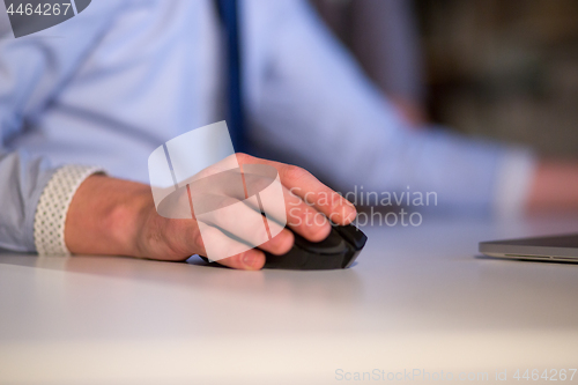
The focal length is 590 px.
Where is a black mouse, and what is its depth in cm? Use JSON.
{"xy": [320, 251], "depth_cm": 35.2}
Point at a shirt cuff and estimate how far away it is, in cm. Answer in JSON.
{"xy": [58, 208], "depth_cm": 44.5}
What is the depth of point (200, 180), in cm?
38.1
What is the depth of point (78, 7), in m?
0.589
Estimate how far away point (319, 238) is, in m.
0.345
